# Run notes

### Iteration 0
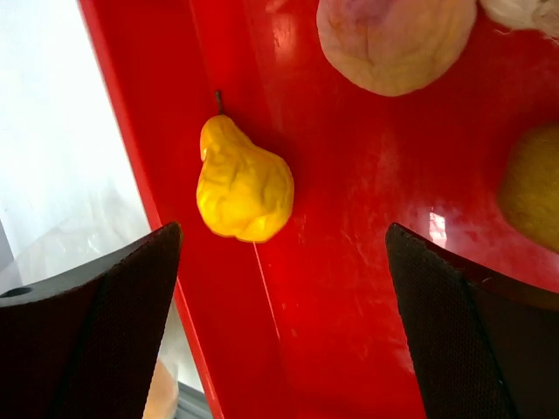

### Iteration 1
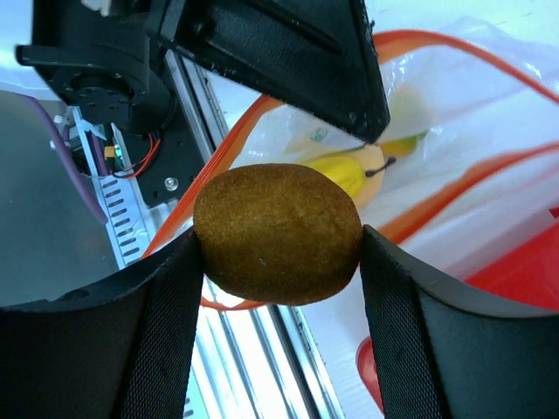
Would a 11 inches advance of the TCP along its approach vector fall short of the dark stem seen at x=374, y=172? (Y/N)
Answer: N
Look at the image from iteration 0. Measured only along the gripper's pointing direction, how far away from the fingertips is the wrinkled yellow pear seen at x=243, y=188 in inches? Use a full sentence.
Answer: For the fingertips to be even with the wrinkled yellow pear seen at x=243, y=188, the arm must advance 2.0 inches.
